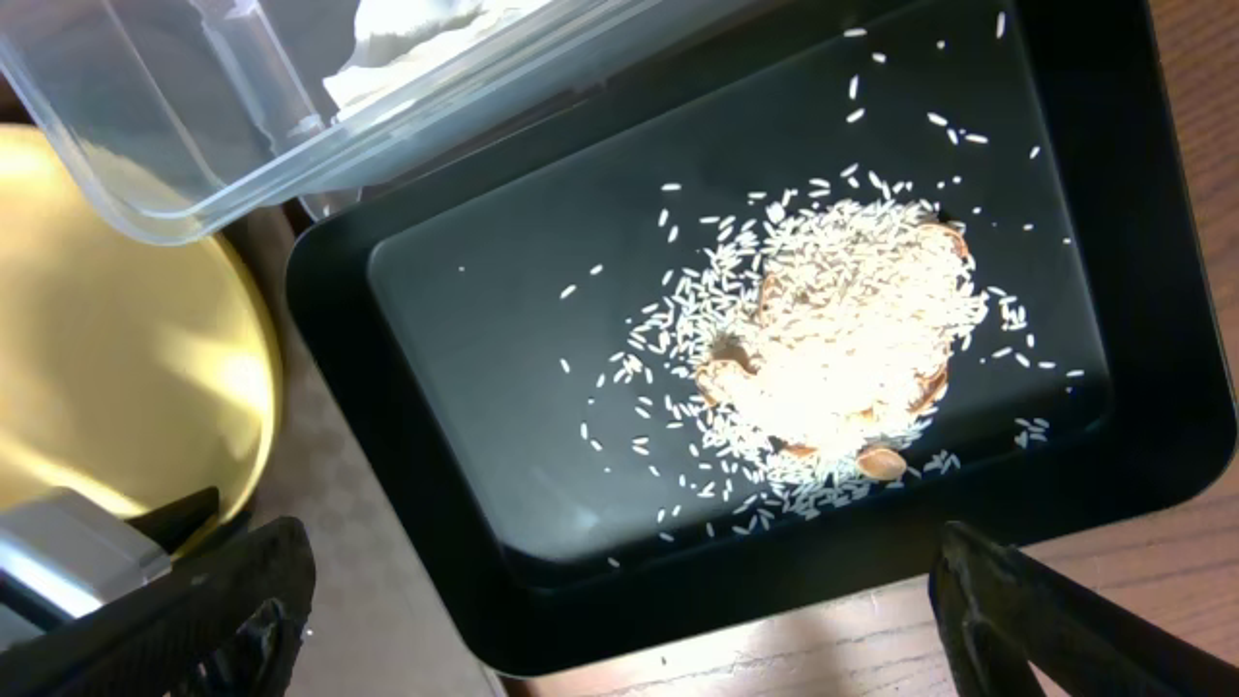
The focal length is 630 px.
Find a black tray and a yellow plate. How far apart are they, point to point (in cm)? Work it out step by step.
Black tray: pixel (428, 277), depth ≈ 24.8 cm
Yellow plate: pixel (140, 357), depth ≈ 27.2 cm
Gap across the image ≈ 13.8 cm
Depth gap = 27.2 − 24.8 = 2.4 cm
Total distance = √(gap across the image² + depth gap²) = √(13.8² + 2.4²) = 14.0 cm
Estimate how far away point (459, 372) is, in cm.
25.7
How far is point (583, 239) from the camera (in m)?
0.237
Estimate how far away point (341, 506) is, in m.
0.279
